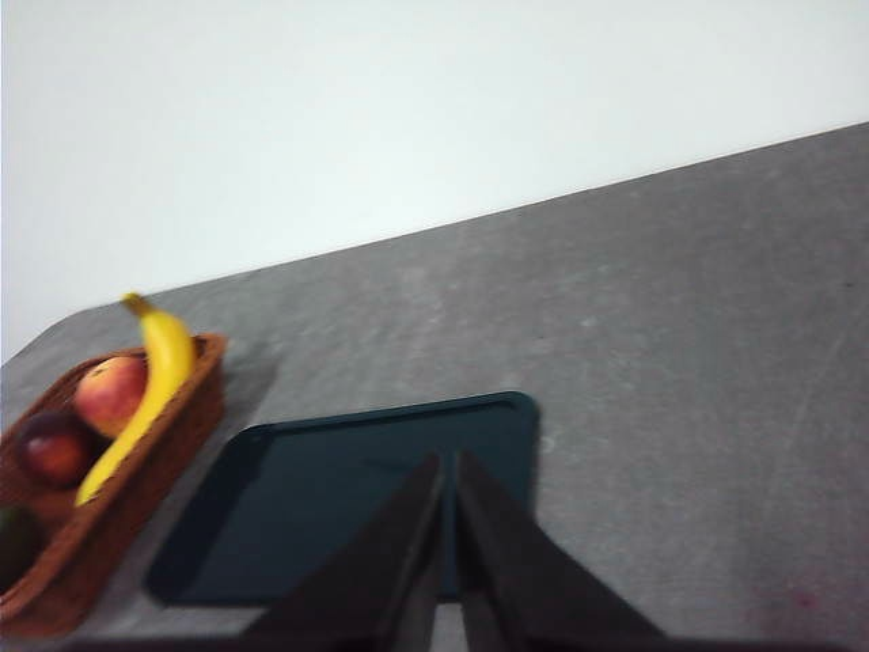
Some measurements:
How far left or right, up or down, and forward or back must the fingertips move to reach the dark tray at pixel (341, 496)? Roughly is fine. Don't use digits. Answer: Left: seventy-four millimetres, then down: one hundred ninety-nine millimetres, then forward: two hundred fifty-six millimetres
